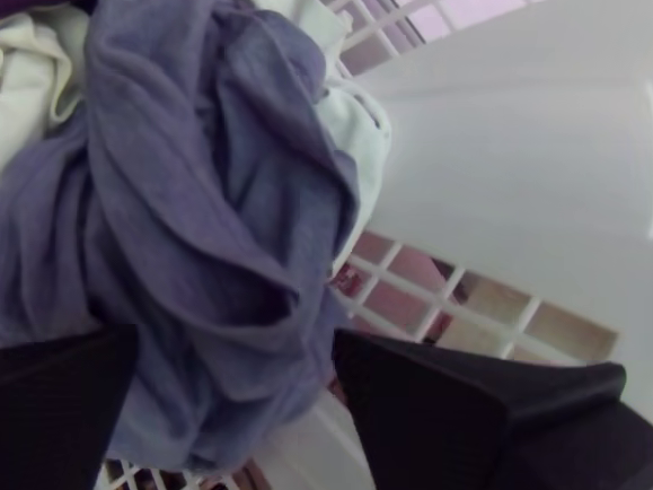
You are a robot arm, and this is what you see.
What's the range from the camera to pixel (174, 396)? ~11.4 centimeters
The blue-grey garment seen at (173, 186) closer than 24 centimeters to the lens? yes
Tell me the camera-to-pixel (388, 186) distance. ~21.0 centimeters
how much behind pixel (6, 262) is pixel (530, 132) ~5.3 centimeters
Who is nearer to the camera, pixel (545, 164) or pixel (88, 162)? pixel (88, 162)
